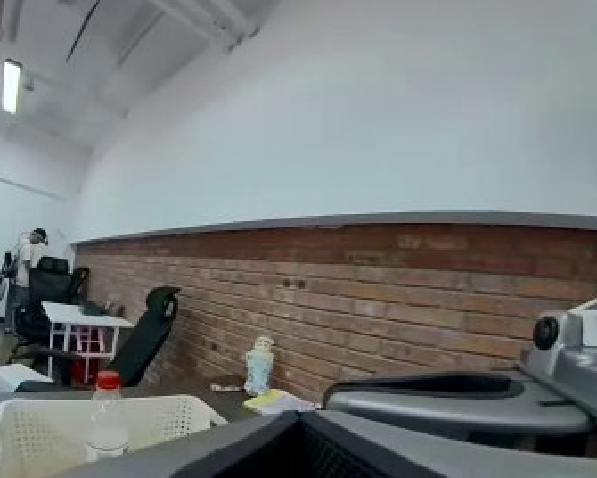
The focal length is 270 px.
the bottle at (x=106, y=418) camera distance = 0.27 m
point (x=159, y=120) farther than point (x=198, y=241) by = 0.67 m
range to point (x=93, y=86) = 2.64 m
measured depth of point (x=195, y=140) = 1.65 m
